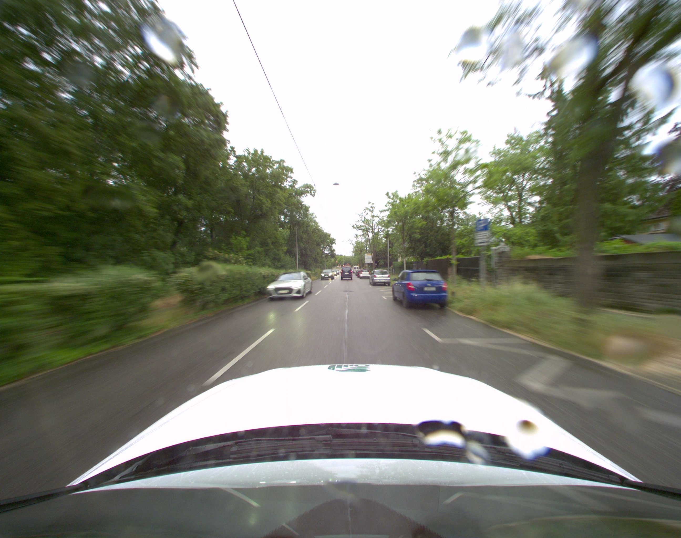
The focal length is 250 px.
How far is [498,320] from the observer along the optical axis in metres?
6.66

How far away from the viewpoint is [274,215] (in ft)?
107

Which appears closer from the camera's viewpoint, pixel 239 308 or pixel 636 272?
pixel 636 272

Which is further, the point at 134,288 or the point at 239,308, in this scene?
the point at 239,308

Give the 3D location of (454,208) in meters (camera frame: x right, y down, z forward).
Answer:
(5.11, -2.75, 11.97)

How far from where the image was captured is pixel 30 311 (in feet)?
13.7

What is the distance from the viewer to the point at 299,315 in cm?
842

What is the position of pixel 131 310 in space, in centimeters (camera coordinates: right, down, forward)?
(-498, 99, 593)

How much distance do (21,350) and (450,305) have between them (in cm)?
1082

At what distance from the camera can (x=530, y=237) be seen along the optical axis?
1824 cm

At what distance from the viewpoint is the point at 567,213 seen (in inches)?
771

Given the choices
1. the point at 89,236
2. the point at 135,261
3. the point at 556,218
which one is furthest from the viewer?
the point at 556,218

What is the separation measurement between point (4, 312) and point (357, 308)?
27.2 feet

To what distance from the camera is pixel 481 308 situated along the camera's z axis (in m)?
7.76

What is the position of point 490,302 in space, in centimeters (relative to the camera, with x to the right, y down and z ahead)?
(431, 103, 754)

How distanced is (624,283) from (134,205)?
64.5ft

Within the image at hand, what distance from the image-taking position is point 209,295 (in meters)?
9.38

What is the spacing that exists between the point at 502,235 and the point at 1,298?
22107 millimetres

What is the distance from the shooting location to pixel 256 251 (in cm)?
3359

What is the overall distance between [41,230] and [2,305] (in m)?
11.4

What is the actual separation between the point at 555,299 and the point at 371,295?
8574 mm

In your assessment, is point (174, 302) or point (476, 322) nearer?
point (476, 322)

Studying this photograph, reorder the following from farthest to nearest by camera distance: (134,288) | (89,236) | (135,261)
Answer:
(135,261) → (89,236) → (134,288)
